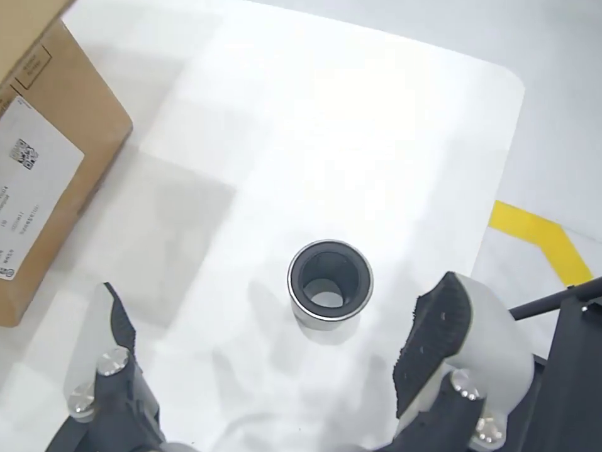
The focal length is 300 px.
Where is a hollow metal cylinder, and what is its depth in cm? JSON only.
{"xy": [330, 267], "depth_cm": 20.8}
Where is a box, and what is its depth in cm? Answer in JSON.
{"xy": [3, 129], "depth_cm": 20.1}
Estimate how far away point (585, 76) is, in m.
1.070
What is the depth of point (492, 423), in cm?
7.3
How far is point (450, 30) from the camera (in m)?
1.197
